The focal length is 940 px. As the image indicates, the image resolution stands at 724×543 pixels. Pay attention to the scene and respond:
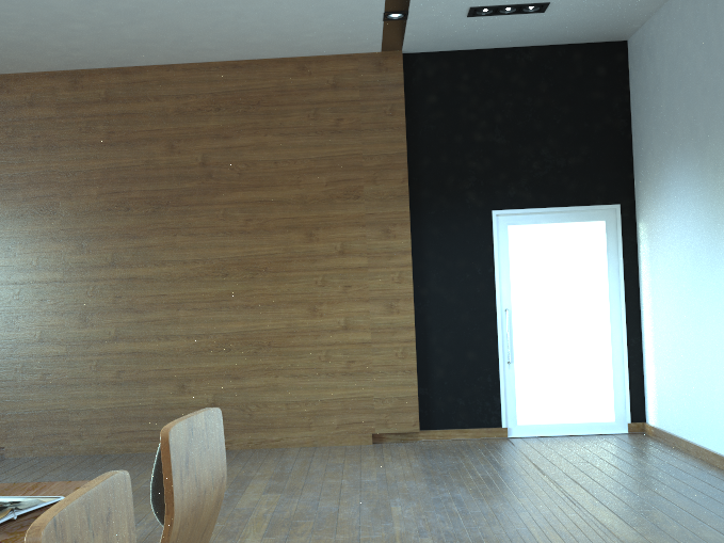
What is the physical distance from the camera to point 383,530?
5547 mm

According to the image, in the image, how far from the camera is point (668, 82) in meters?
8.05

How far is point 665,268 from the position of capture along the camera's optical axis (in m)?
8.29

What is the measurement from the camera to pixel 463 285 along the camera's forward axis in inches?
357

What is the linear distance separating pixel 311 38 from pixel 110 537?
24.9 ft

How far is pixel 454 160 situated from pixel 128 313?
3451mm

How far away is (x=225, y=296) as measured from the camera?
8.96m

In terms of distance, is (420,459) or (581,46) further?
(581,46)

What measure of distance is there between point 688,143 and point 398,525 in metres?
3.97

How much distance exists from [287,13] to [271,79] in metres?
1.40

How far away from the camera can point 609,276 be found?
9080mm

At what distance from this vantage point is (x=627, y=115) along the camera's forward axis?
9.13 metres

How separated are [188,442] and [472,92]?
7595 mm

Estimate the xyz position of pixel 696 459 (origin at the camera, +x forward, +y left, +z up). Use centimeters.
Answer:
(755, -262, -148)

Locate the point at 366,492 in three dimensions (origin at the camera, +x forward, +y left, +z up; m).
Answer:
(6.68, -0.03, -1.57)

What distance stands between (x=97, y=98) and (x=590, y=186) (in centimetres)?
479

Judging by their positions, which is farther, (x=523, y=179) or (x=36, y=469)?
(x=523, y=179)

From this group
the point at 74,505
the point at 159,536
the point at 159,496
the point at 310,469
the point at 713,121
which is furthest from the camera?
the point at 310,469

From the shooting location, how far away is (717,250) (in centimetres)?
711

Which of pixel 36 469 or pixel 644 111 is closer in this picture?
pixel 36 469

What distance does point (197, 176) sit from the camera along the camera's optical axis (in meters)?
9.01

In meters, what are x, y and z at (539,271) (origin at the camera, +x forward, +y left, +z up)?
(9.10, -1.68, 0.00)

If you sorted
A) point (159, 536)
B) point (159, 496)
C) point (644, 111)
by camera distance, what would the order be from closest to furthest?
point (159, 496), point (159, 536), point (644, 111)
